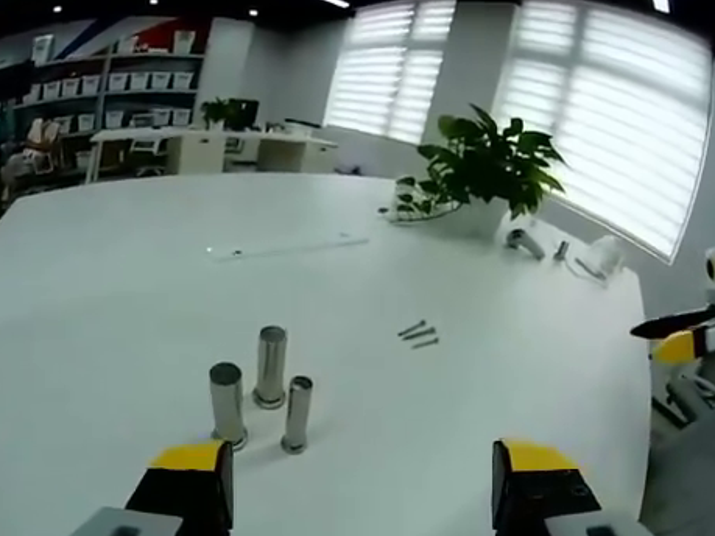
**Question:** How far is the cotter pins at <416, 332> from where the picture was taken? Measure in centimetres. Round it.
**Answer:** About 37 cm

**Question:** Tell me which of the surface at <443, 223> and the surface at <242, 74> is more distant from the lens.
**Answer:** The surface at <242, 74>

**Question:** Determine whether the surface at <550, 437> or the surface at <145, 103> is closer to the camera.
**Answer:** The surface at <550, 437>

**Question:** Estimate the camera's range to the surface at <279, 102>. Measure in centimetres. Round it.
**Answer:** About 490 cm

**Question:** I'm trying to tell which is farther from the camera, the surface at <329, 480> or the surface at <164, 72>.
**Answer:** The surface at <164, 72>

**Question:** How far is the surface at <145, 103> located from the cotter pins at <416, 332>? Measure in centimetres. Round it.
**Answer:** About 510 cm

